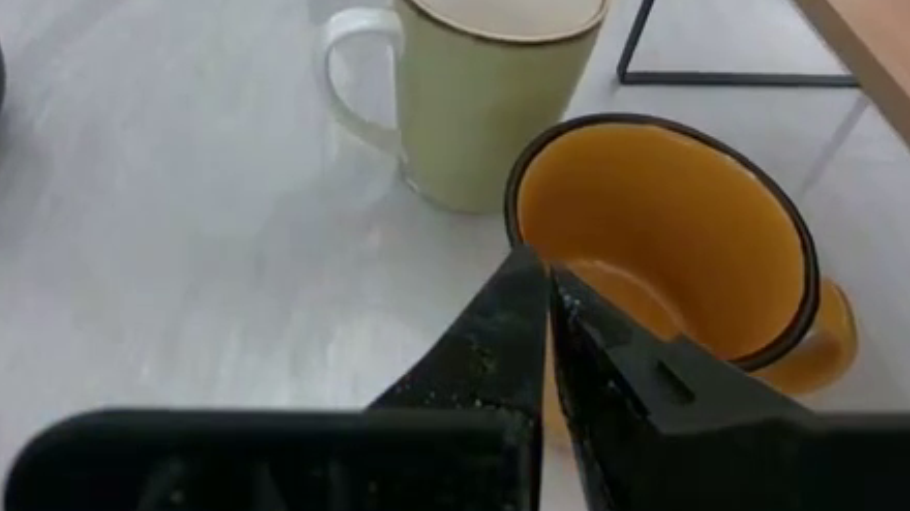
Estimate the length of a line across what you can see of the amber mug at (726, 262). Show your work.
Actual size ≈ 13.3 cm
Edges: (532, 141), (857, 343)
Size in the image = √((857 − 532)² + (343 − 141)²) = 383 px
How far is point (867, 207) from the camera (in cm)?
39.4
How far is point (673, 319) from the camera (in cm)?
30.3
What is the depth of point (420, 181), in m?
0.34
